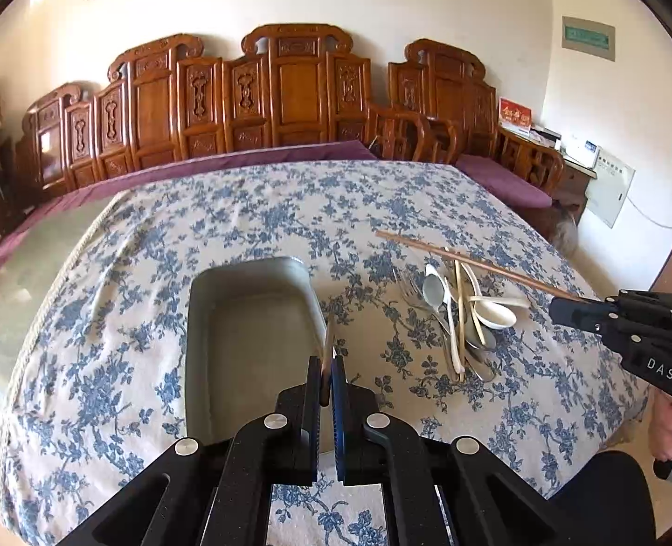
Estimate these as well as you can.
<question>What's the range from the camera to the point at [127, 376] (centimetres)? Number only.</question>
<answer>23.0</answer>
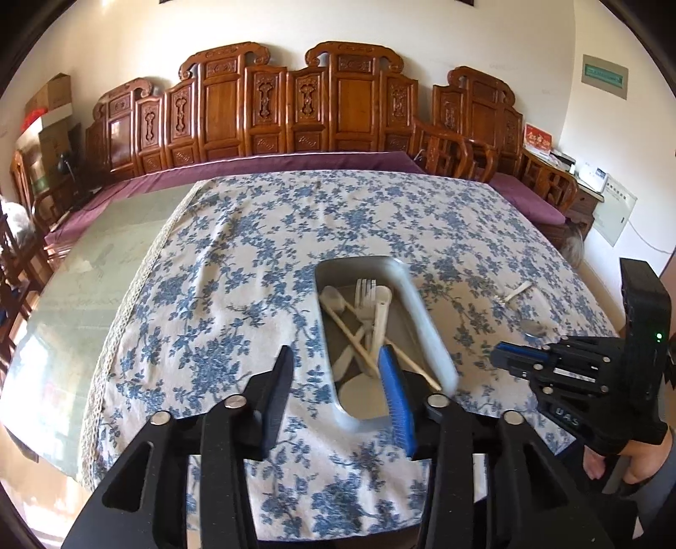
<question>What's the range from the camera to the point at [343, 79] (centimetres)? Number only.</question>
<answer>103.3</answer>
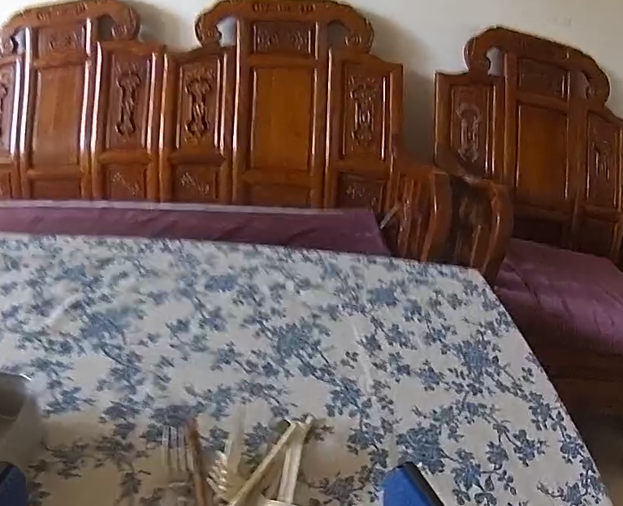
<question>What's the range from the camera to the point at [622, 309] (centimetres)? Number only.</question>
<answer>104.6</answer>
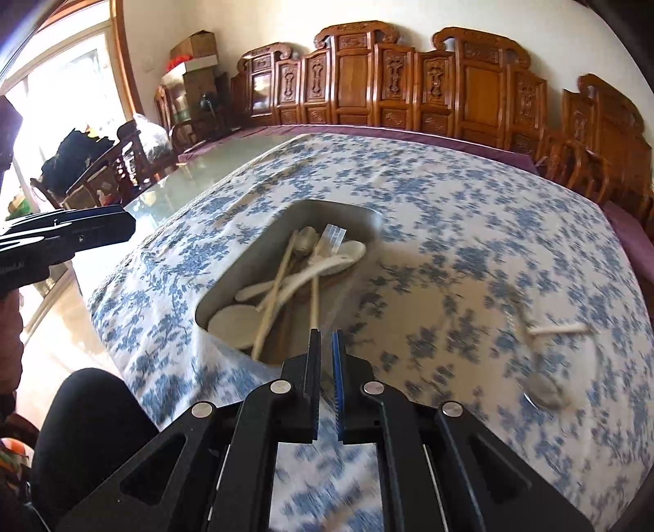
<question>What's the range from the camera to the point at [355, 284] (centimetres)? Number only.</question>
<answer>27.8</answer>
